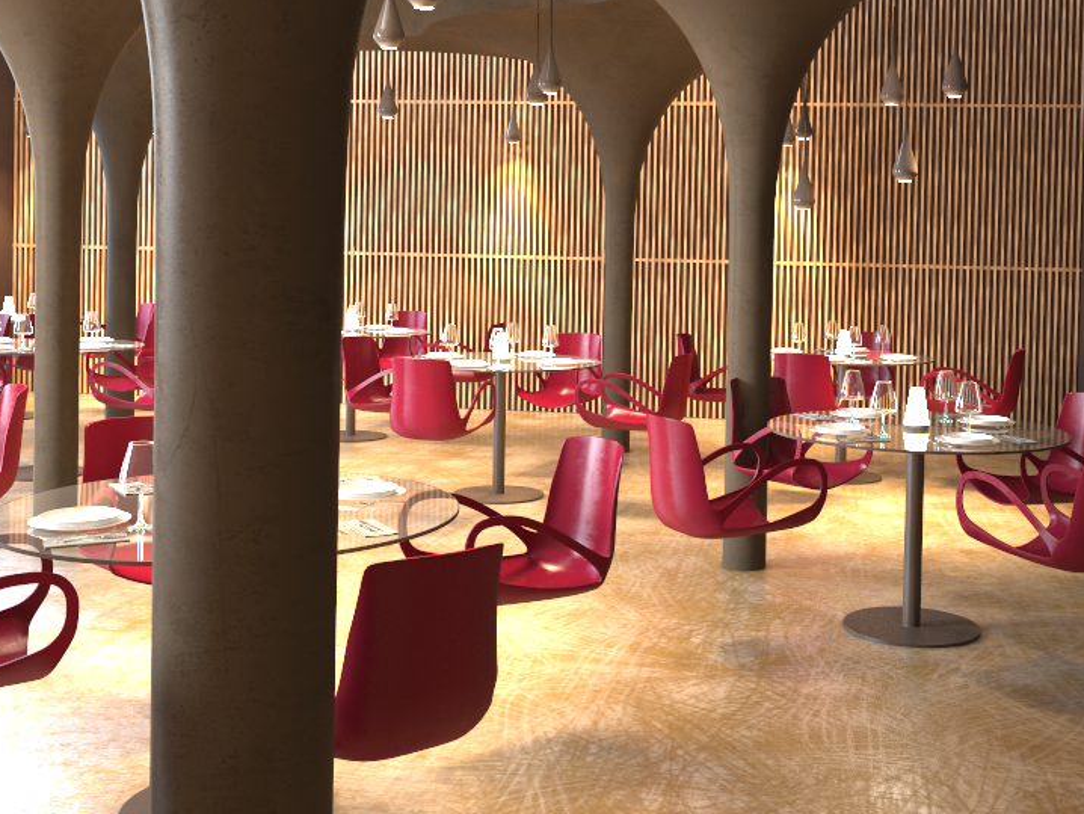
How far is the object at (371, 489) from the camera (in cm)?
525.1
